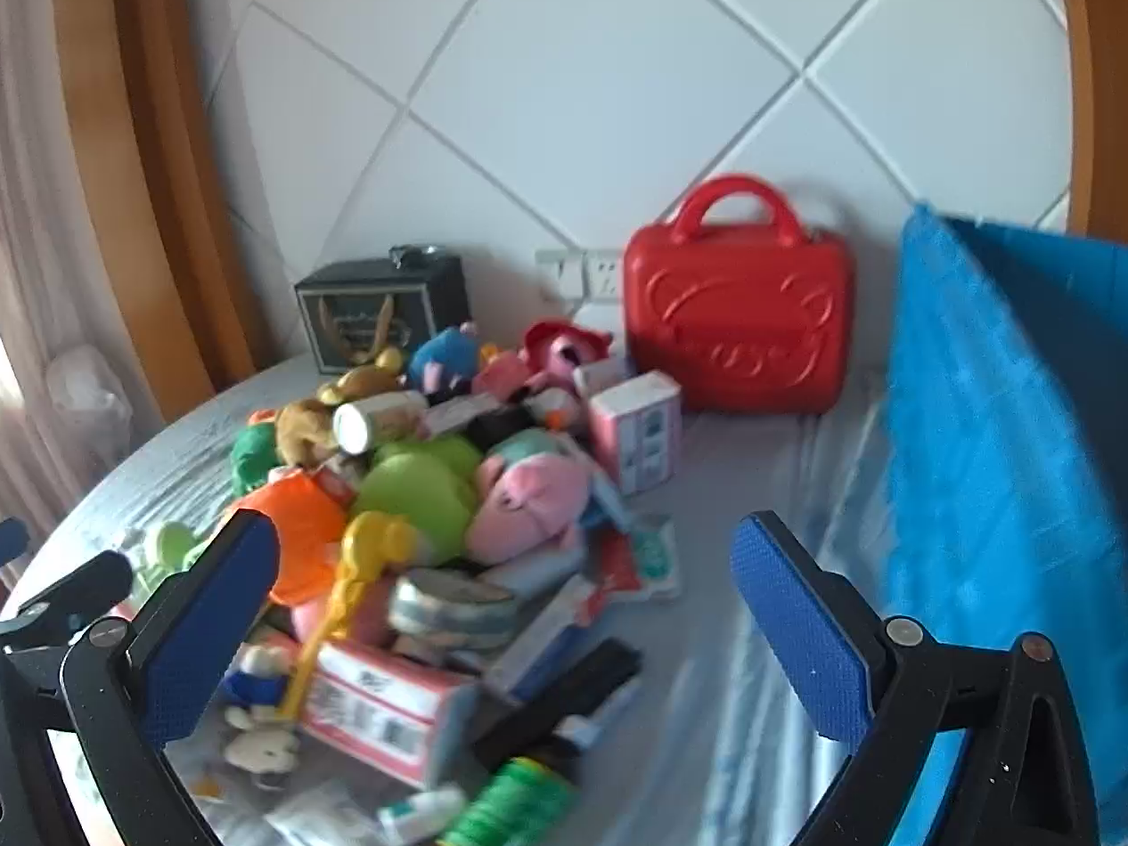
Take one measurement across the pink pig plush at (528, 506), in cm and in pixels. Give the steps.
True size: about 9.9 cm
Opposite edges: (477, 513), (588, 500)
Apparent size = sqrt((588 - 477)^2 + (513 - 500)^2) = 112 px
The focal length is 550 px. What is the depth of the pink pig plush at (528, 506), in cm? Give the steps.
Depth = focal length * true size / apparent size = 550 * 9.9 / 112 = 48.6 cm
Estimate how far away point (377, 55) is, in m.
0.77
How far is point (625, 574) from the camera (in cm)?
46.3
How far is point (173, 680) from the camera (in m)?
0.06
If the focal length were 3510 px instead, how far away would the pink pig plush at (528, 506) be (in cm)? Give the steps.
Depth = focal length * true size / apparent size = 3510 * 9.9 / 112 = 310.3 cm
